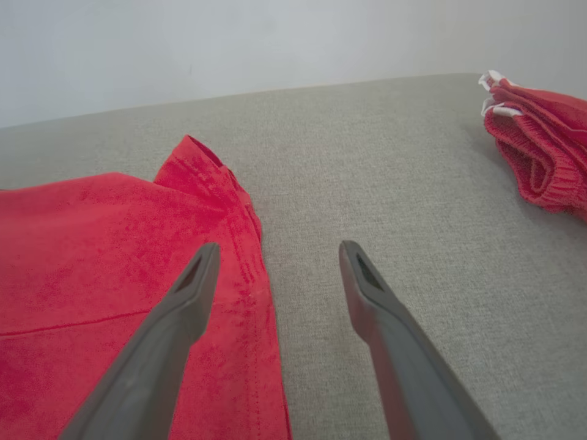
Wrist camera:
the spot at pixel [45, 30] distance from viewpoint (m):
0.504
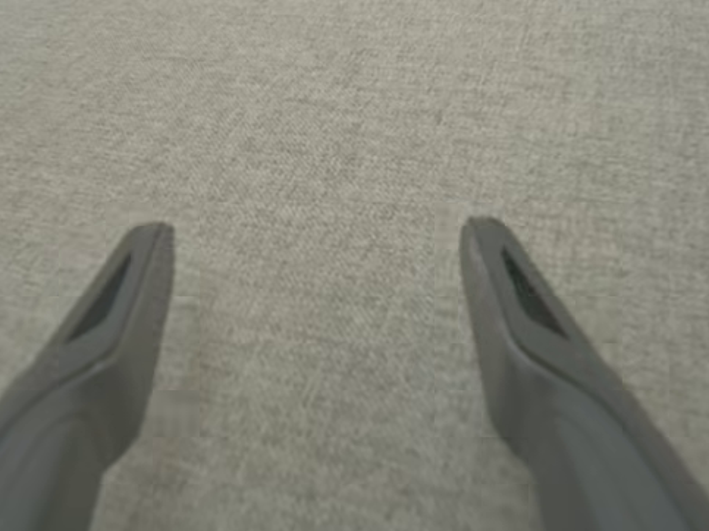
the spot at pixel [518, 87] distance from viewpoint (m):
0.154
